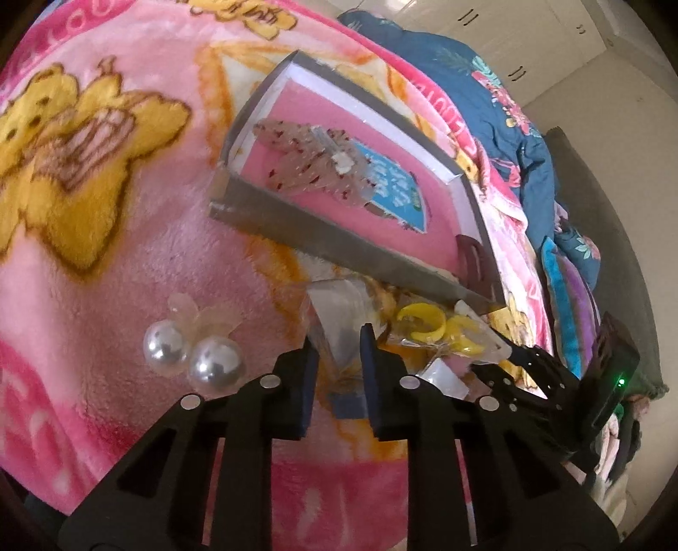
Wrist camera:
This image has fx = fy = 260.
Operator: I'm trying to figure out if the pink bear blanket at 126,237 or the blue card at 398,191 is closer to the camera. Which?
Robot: pink bear blanket
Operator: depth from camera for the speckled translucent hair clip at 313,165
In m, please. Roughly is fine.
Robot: 0.16
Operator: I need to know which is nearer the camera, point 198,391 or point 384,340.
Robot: point 198,391
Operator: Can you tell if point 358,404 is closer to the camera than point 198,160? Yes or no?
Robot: yes
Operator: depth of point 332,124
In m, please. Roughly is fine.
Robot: 0.25
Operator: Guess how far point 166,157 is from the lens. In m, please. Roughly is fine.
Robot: 0.13
